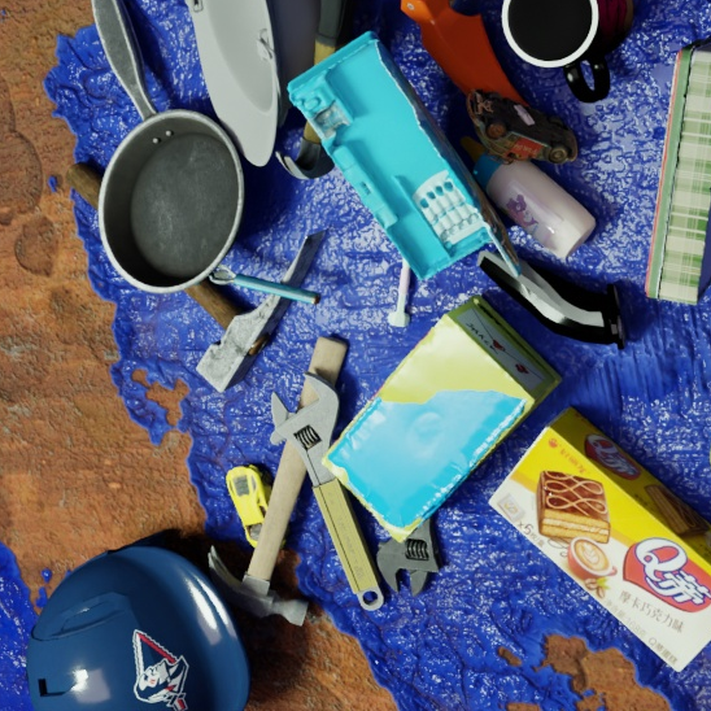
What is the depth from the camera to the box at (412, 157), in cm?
102.7
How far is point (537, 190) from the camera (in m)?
1.050
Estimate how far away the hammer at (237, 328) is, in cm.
127.4
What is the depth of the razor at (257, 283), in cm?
120.5
